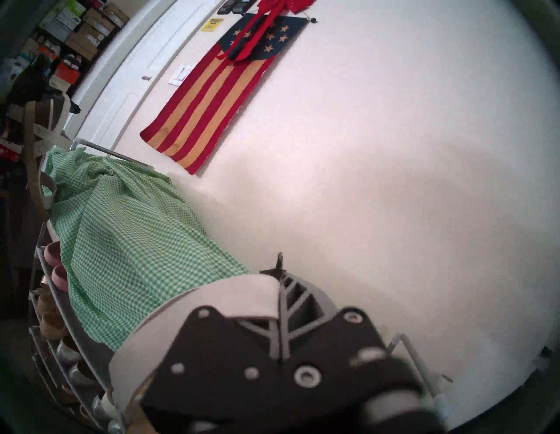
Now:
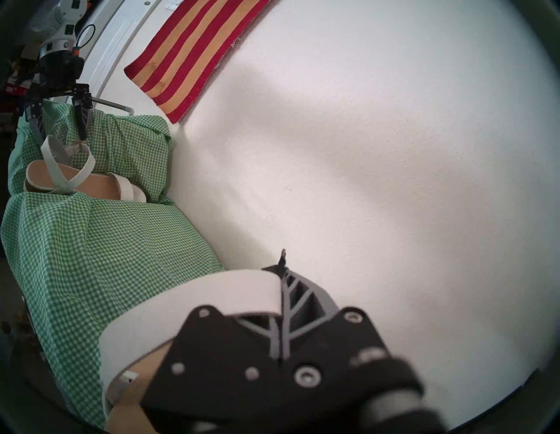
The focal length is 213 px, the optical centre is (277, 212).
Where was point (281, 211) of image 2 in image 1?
[299, 228]
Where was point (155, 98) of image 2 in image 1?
[172, 156]
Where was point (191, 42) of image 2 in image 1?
[200, 110]
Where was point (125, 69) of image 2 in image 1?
[140, 134]
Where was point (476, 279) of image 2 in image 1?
[461, 245]
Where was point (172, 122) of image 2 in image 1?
[191, 173]
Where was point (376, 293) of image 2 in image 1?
[390, 276]
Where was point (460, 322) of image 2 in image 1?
[462, 282]
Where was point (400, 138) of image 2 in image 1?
[377, 159]
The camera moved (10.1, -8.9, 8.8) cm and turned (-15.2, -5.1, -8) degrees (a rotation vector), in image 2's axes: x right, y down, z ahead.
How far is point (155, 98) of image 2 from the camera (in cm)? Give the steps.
Match in image 1: (172, 156)
Lens distortion: too large to triangulate
Depth: about 57.5 cm
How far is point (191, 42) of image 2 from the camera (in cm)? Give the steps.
Match in image 1: (200, 110)
Lens distortion: too large to triangulate
Depth: about 54.1 cm
